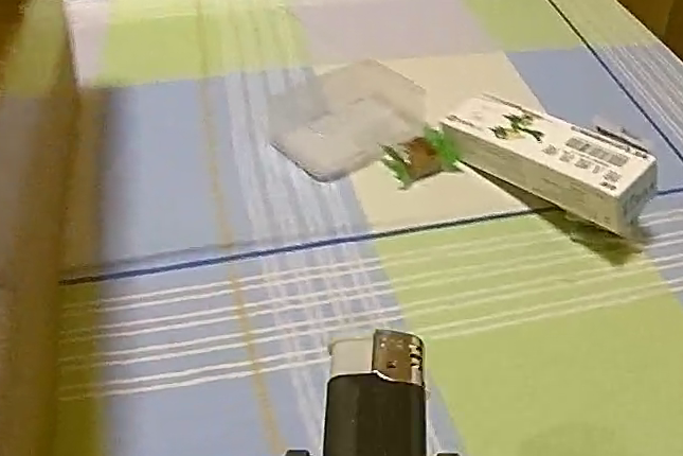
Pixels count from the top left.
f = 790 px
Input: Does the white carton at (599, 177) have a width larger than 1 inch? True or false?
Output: true
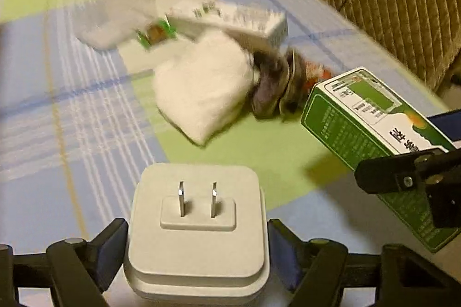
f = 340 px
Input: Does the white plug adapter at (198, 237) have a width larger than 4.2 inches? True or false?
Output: false
